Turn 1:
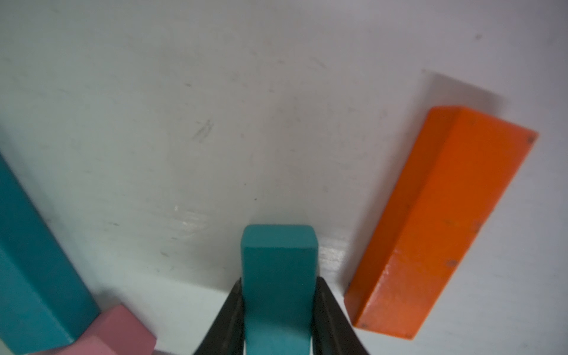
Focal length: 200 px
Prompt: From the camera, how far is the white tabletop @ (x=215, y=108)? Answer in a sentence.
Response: Along the camera's viewing axis, the white tabletop @ (x=215, y=108) is 7.0 cm out.

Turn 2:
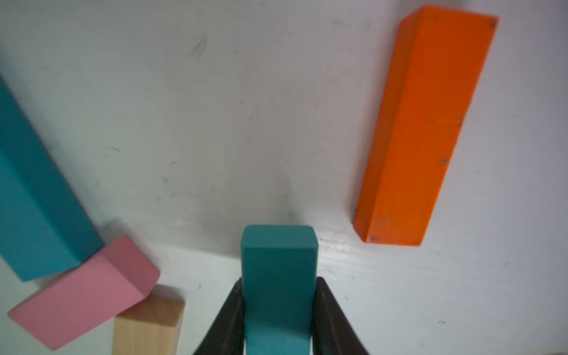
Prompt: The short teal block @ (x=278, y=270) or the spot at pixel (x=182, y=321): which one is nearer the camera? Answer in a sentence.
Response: Of the short teal block @ (x=278, y=270) and the spot at pixel (x=182, y=321), the camera is closer to the short teal block @ (x=278, y=270).

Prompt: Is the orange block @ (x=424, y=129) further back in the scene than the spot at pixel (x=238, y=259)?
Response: No.

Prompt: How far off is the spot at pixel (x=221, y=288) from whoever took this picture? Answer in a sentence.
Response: The spot at pixel (x=221, y=288) is at a depth of 11.4 cm.

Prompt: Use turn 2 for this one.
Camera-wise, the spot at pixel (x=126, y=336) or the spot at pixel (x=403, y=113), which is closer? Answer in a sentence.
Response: Comparing how far the spot at pixel (x=126, y=336) and the spot at pixel (x=403, y=113) are from the camera, the nearer is the spot at pixel (x=403, y=113).

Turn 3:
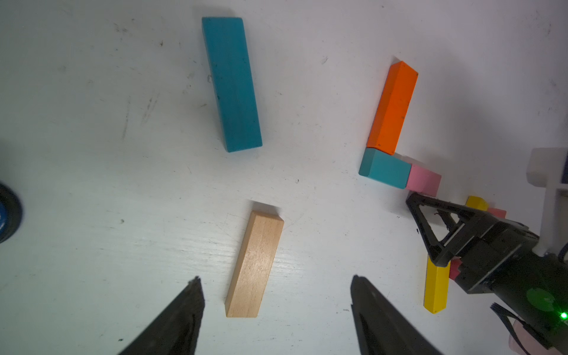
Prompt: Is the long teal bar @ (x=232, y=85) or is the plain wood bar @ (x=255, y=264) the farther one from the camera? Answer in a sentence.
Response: Of the two, the long teal bar @ (x=232, y=85) and the plain wood bar @ (x=255, y=264), the farther is the plain wood bar.

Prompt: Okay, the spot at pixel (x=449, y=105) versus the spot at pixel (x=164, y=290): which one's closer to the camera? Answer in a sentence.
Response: Of the spot at pixel (x=164, y=290) and the spot at pixel (x=449, y=105), the one nearer the lens is the spot at pixel (x=164, y=290).

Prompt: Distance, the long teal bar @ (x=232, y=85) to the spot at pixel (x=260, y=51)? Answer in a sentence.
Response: The straight-line distance between the long teal bar @ (x=232, y=85) and the spot at pixel (x=260, y=51) is 4.2 cm.

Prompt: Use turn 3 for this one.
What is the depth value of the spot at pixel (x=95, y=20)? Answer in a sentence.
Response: The range from the camera to the spot at pixel (x=95, y=20) is 12.7 cm.

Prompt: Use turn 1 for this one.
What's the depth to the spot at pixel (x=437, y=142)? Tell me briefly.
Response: The spot at pixel (x=437, y=142) sits 6.4 cm from the camera.

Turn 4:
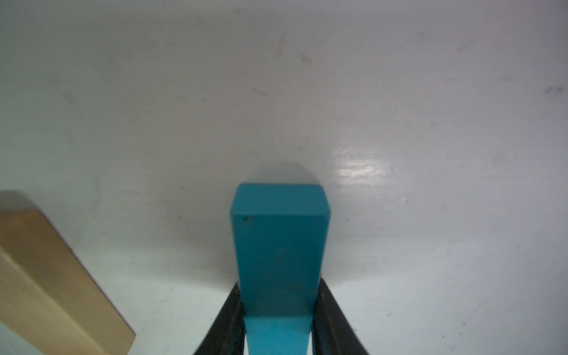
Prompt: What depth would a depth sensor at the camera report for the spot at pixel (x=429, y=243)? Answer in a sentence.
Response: The camera is separated from the spot at pixel (x=429, y=243) by 8.1 cm.

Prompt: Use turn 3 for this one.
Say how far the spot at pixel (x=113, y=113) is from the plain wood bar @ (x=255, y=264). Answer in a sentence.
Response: Taking depth into account, the spot at pixel (x=113, y=113) and the plain wood bar @ (x=255, y=264) are 15.2 cm apart.

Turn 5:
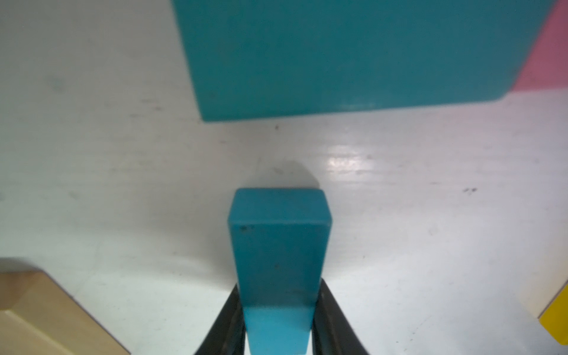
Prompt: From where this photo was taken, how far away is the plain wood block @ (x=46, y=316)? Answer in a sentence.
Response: The z-distance from the camera to the plain wood block @ (x=46, y=316) is 7.8 cm.

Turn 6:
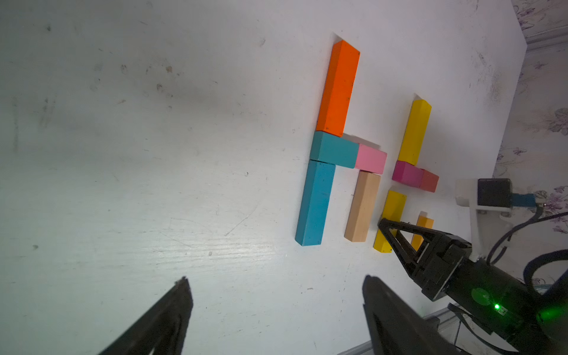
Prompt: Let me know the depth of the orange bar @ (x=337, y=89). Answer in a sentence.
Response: The distance from the camera to the orange bar @ (x=337, y=89) is 21.1 cm.

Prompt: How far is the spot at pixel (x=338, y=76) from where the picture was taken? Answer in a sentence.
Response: Along the camera's viewing axis, the spot at pixel (x=338, y=76) is 20.9 cm out.

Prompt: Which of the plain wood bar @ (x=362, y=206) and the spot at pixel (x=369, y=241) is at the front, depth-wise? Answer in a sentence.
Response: Measured from the camera, the closer of the plain wood bar @ (x=362, y=206) and the spot at pixel (x=369, y=241) is the plain wood bar @ (x=362, y=206).

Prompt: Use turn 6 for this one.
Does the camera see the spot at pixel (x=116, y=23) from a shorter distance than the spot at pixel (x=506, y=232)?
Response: Yes.

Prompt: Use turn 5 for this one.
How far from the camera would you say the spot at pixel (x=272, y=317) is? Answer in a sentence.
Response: As far as I can tell, the spot at pixel (x=272, y=317) is 7.8 cm from the camera.

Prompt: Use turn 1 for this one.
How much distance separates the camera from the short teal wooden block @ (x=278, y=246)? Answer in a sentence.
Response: Seen from the camera, the short teal wooden block @ (x=278, y=246) lies at a depth of 7.2 cm.

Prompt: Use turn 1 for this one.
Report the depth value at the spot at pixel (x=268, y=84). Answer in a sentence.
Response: Measured from the camera, the spot at pixel (x=268, y=84) is 6.8 cm away.

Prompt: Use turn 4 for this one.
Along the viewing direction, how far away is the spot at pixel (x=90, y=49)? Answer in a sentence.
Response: The spot at pixel (x=90, y=49) appears at a camera distance of 4.8 cm.

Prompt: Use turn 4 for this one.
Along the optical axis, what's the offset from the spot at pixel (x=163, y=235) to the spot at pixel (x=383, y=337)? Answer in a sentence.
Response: Along the viewing axis, the spot at pixel (x=383, y=337) lies beyond the spot at pixel (x=163, y=235) by 4.2 cm.

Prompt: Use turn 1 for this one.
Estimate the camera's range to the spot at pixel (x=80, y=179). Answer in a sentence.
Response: The spot at pixel (x=80, y=179) lies at roughly 7.7 cm from the camera.

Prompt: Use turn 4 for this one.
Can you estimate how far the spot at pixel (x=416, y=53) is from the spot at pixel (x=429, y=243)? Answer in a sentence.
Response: The distance from the spot at pixel (x=429, y=243) to the spot at pixel (x=416, y=53) is 6.9 cm.

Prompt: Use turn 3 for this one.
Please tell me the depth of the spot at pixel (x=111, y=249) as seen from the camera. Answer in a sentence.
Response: Looking through the camera, the spot at pixel (x=111, y=249) is about 14.7 cm away.

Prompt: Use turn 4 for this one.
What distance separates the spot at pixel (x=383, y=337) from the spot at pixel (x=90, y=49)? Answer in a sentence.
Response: The Euclidean distance from the spot at pixel (x=383, y=337) to the spot at pixel (x=90, y=49) measures 17.7 cm.

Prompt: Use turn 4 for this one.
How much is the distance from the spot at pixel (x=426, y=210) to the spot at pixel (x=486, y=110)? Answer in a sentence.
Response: The spot at pixel (x=486, y=110) lies at a distance from the spot at pixel (x=426, y=210) of about 3.4 cm.

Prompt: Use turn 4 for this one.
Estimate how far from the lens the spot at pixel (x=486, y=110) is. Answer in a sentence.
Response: The distance from the camera to the spot at pixel (x=486, y=110) is 5.5 cm.

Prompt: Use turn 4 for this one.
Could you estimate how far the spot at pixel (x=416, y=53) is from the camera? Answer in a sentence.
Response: Seen from the camera, the spot at pixel (x=416, y=53) lies at a depth of 4.8 cm.

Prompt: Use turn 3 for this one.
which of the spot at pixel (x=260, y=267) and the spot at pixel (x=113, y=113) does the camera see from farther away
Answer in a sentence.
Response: When the spot at pixel (x=260, y=267) and the spot at pixel (x=113, y=113) are compared by camera distance, the farther is the spot at pixel (x=260, y=267).

